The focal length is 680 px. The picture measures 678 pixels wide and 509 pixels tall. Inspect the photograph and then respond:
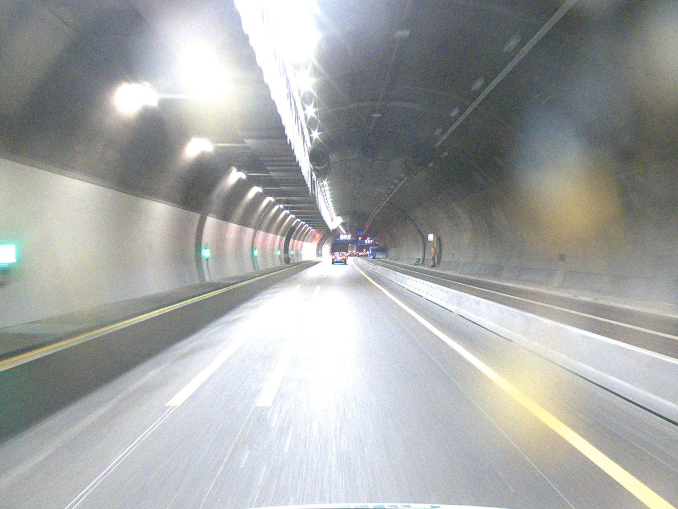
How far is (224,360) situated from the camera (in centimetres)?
976

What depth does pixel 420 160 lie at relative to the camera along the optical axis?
4199cm

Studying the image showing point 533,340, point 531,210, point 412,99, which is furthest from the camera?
point 531,210

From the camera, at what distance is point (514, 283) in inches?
1357

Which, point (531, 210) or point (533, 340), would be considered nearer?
point (533, 340)

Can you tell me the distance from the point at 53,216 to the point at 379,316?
25.6ft

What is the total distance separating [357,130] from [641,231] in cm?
1884

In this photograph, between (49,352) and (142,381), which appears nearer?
(142,381)

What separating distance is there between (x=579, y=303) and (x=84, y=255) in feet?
49.5

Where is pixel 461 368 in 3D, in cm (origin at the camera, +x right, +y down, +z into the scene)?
(168, 148, 932)

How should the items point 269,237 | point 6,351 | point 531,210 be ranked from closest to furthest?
point 6,351
point 531,210
point 269,237

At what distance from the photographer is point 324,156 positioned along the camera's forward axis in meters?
42.4

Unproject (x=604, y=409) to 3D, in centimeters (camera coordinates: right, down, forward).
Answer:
(264, 148, 679)

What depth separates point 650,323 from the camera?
15.6m

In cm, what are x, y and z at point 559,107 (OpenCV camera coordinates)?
(758, -484, 2339)

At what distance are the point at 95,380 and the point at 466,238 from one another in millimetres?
48892

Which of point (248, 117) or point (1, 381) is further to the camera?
point (248, 117)

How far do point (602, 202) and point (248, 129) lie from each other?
13.9 metres

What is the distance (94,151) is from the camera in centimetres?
1628

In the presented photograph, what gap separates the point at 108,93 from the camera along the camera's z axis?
1499 cm

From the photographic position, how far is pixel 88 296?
17.2 metres

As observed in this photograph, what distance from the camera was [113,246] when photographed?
64.1 ft

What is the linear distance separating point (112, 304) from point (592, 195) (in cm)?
1835
